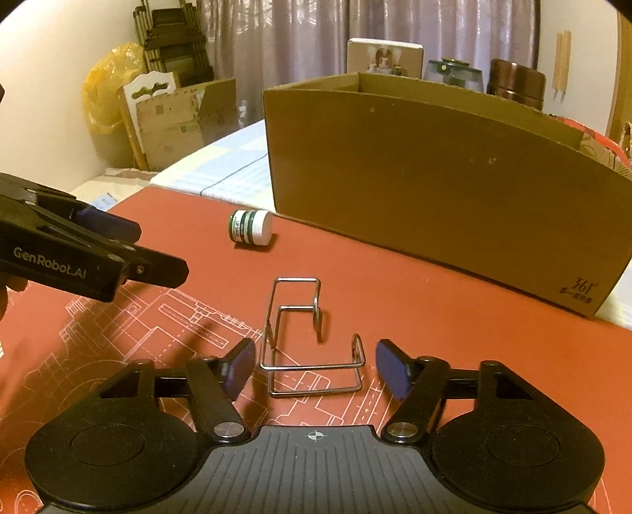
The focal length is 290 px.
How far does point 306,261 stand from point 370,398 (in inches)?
4.94

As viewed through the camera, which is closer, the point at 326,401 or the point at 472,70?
the point at 326,401

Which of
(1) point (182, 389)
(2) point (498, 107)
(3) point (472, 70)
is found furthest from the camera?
(3) point (472, 70)

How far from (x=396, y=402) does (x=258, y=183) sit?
0.972 feet

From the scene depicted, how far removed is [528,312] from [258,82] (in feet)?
5.735

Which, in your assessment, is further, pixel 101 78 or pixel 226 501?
pixel 101 78

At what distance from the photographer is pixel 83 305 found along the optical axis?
20.4 cm

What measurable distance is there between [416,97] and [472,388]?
37.2 cm

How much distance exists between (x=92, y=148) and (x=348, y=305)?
5.510 feet

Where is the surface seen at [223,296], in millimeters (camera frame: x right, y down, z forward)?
(-69, 17, 214)

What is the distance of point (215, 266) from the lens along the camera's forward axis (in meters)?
0.241

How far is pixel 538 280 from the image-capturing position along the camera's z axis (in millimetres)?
189

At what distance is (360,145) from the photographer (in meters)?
0.202

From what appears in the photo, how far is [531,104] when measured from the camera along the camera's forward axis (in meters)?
0.334

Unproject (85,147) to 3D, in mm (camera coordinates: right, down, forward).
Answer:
(-1210, -661, 1090)

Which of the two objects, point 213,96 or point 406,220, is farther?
point 213,96

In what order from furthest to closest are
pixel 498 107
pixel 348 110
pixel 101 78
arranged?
pixel 101 78, pixel 498 107, pixel 348 110

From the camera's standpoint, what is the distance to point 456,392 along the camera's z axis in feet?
0.266

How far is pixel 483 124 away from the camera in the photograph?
0.146 m

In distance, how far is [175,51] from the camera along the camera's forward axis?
124.1cm

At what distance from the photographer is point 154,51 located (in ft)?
3.633

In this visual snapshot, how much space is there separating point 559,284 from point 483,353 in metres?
0.097

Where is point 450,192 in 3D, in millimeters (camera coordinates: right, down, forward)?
(96, -57, 189)
